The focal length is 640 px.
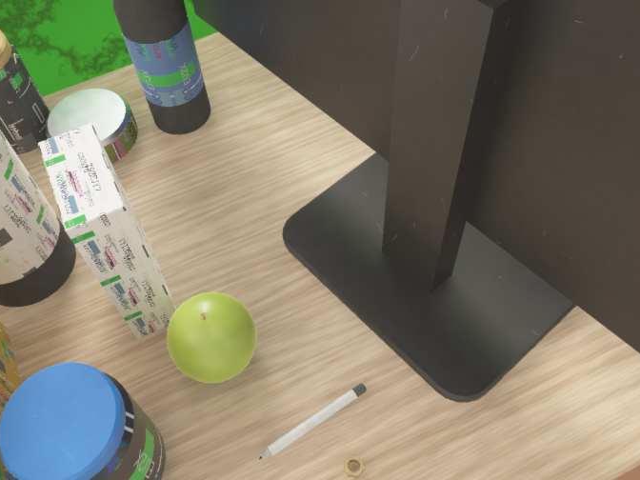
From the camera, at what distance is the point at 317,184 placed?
59.8cm

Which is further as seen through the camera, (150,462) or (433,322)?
(433,322)

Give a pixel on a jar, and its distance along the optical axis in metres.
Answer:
[1,84], 0.561 metres

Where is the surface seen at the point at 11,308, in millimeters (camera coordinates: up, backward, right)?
(-59, -538, -266)

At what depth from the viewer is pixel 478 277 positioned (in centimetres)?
52.6

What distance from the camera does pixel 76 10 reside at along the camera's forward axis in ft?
2.592

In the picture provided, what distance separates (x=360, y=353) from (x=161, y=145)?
295 mm

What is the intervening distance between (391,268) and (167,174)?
238 mm

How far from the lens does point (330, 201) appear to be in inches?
22.59

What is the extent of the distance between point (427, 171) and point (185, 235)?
0.818 ft

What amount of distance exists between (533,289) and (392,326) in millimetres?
117

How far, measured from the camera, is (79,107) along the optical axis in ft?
2.028

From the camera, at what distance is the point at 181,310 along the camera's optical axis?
0.467 metres

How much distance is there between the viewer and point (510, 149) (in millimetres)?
383

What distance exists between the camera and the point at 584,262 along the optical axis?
395 mm

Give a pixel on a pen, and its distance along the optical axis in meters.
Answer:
(313,421), 0.469 meters

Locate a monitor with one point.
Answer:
[511, 158]

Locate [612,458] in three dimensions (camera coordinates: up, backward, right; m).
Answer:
(-0.152, -0.456, 0.203)
